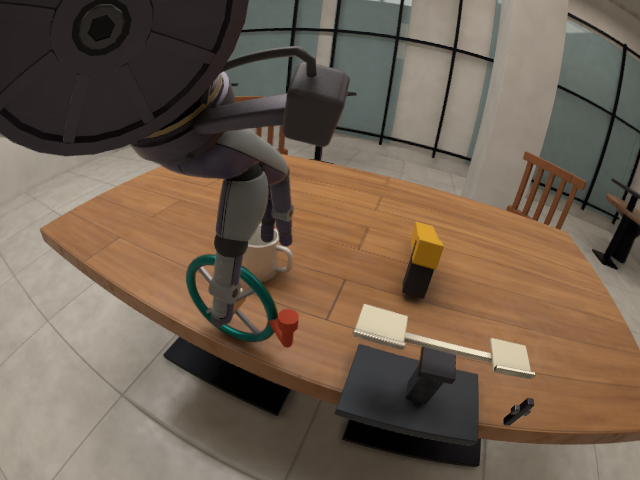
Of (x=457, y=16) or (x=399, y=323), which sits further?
(x=457, y=16)

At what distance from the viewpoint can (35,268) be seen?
1449mm

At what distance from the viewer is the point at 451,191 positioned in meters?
3.630

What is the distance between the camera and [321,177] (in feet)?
3.769

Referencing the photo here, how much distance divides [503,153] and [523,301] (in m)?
2.236

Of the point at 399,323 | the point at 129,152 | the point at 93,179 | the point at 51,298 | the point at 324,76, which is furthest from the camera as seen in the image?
the point at 129,152

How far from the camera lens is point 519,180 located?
228.0 centimetres

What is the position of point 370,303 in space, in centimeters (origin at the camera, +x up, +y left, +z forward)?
(-12.8, -10.2, 56.7)

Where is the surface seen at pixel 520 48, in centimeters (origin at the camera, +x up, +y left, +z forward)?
(168.4, -176.3, 169.9)

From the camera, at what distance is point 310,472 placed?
0.841 meters

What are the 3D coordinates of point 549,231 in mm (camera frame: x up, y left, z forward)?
(38, -1036, 1013)

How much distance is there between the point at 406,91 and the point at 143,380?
15.633ft

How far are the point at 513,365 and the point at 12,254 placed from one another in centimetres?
319.8

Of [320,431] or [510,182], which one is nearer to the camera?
[320,431]

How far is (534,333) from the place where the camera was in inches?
20.01

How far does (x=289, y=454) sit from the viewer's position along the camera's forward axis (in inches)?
35.36

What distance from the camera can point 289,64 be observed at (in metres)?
4.296

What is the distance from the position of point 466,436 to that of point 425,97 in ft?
15.362

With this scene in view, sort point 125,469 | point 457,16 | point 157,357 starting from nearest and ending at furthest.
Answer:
point 125,469, point 157,357, point 457,16

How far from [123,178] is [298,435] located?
3.450 meters

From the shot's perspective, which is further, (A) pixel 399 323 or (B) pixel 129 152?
(B) pixel 129 152

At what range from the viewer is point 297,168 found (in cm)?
121.6

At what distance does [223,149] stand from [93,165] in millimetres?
4786
